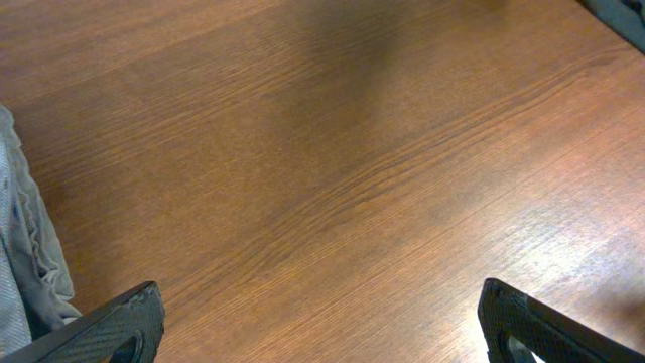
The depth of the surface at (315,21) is 40.7 cm.
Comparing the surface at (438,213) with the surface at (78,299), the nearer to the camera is the surface at (78,299).
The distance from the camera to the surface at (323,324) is 31.8 cm.
